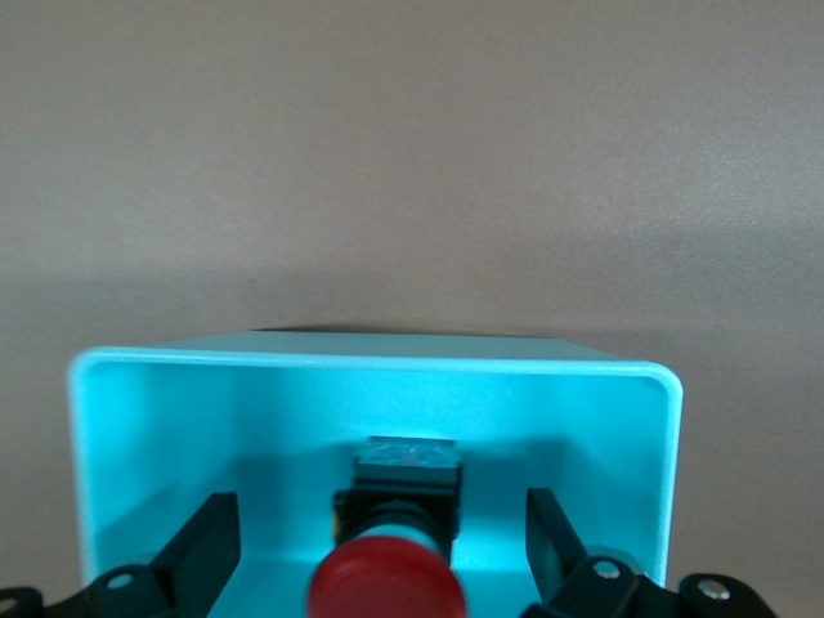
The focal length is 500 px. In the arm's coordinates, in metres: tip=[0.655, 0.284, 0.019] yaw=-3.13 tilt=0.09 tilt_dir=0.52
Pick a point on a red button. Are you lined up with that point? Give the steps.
Red button: at (388, 589)
Spot straight below the gripper: (384, 503)
Error right in the image ~ 0.009 m
Error up in the image ~ 0.007 m (as if seen from straight overhead; perspective puts the point's pixel below the landing spot)
Image right, in the arm's axes = (cos(yaw), sin(yaw)) = (cos(-3.13), sin(-3.13)) = (-1.000, -0.012)
Image up, in the arm's axes = (-sin(yaw), cos(yaw)) = (0.012, -1.000)
Move = error right * image right + error up * image up = 0.009 * (-1.000, -0.012) + 0.007 * (0.012, -1.000) = (-0.009, -0.007) m
New position = tip + move = (0.655, 0.284) + (-0.009, -0.007) = (0.646, 0.277) m
Distance to move = sqrt((-0.009)**2 + (-0.007)**2) = 0.011 m
Lined up (within 0.02 m)? 0.011 < 0.02, so yes
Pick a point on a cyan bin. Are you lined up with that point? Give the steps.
Cyan bin: at (374, 366)
Spot straight below the gripper: (384, 503)
Error right in the image ~ 0.005 m
Error up in the image ~ 0.055 m
Image right, in the arm's axes = (cos(yaw), sin(yaw)) = (cos(-3.13), sin(-3.13)) = (-1.000, -0.012)
Image up, in the arm's axes = (-sin(yaw), cos(yaw)) = (0.012, -1.000)
Move = error right * image right + error up * image up = 0.005 * (-1.000, -0.012) + 0.055 * (0.012, -1.000) = (-0.004, -0.055) m
New position = tip + move = (0.655, 0.284) + (-0.004, -0.055) = (0.651, 0.229) m
Distance to move = sqrt((-0.004)**2 + (-0.055)**2) = 0.055 m
Lined up (within 0.02 m)? 0.055 >= 0.02, so no
